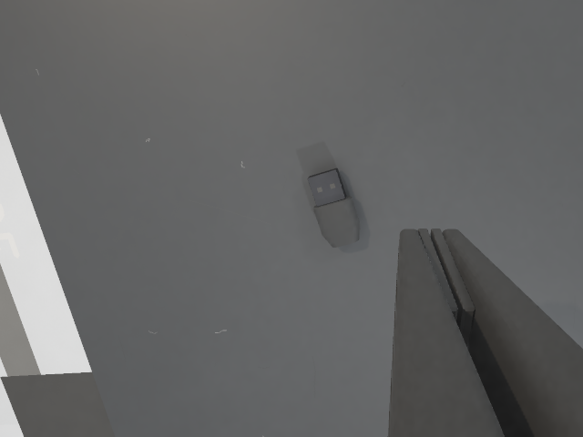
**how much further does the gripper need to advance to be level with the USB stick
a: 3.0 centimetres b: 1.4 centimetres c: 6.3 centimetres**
c

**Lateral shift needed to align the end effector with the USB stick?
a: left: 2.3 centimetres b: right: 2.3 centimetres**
a

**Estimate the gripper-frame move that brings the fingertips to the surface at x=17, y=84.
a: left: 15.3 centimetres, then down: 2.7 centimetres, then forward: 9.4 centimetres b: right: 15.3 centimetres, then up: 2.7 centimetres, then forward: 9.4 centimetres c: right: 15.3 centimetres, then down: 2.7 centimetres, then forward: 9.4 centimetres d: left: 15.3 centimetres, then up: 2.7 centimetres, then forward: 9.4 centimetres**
d

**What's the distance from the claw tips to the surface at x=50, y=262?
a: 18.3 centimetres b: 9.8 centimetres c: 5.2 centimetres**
a

